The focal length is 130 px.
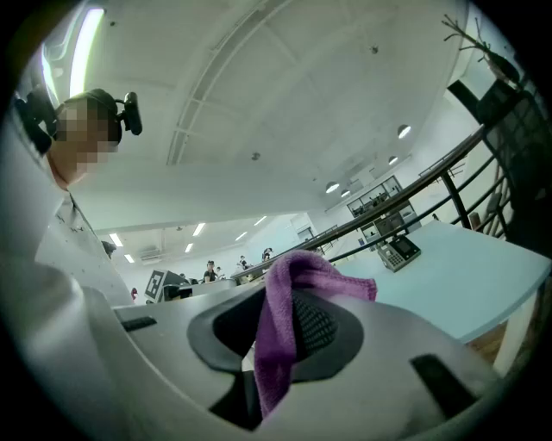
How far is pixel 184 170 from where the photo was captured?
2.25 meters

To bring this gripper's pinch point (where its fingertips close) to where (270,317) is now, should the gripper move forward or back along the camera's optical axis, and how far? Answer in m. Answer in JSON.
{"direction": "back", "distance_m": 0.024}

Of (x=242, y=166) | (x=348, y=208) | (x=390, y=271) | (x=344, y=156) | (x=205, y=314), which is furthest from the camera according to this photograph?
(x=348, y=208)

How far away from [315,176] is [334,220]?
9.940 ft

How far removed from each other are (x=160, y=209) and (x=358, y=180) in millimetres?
7245

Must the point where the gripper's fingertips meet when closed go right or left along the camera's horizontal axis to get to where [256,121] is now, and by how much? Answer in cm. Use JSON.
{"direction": "left", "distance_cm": 41.8}

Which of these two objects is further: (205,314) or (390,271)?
(390,271)

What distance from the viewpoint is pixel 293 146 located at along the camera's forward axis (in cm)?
335.0

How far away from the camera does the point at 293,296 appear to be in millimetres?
88

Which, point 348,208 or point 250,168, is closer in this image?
point 250,168

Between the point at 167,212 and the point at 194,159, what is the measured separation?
1278 mm

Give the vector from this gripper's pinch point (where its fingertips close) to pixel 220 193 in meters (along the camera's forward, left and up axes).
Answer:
(2.617, 1.246, 0.601)

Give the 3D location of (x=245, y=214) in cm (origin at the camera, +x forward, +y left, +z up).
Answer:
(308.5, 76.1, 9.6)

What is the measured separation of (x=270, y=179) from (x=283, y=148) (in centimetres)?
100.3

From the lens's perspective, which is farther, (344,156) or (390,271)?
(344,156)

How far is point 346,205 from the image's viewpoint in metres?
6.72

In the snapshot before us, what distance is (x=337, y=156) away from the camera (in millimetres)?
4234

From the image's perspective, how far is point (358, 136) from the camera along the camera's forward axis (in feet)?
11.65

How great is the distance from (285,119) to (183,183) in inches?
102.40

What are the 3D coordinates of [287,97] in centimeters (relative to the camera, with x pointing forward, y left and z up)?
(209.7, -22.0, 247.2)

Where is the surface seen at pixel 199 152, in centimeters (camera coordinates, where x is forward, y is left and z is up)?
(233.8, 162.6, 137.5)

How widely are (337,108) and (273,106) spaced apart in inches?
68.78

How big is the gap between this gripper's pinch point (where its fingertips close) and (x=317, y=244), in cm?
112.8

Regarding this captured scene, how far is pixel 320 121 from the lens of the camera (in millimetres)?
2870

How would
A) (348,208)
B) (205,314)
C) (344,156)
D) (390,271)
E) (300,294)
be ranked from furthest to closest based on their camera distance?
1. (348,208)
2. (344,156)
3. (390,271)
4. (300,294)
5. (205,314)

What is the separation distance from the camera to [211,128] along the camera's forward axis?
6.706 feet

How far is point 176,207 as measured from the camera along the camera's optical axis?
6.672 ft
